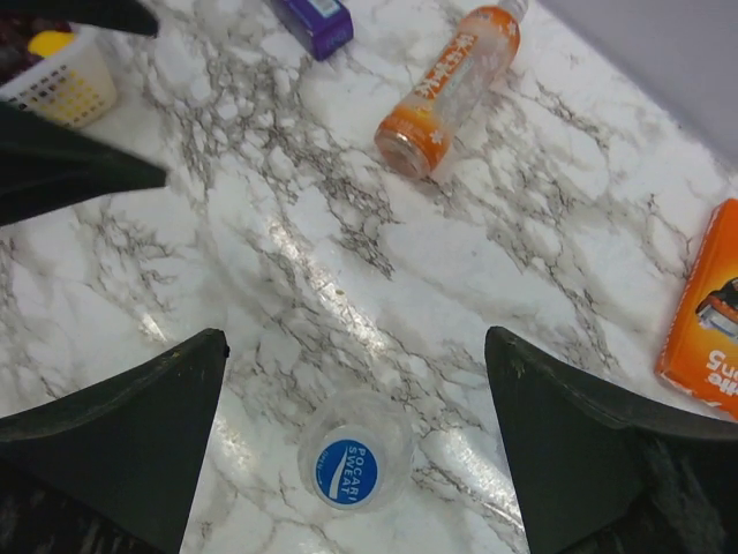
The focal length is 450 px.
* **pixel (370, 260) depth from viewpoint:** 42.7 cm
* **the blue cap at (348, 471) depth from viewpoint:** 17.9 cm
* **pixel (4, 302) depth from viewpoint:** 43.6 cm
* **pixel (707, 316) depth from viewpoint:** 37.6 cm
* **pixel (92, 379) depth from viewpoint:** 41.1 cm
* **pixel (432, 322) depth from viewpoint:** 40.8 cm
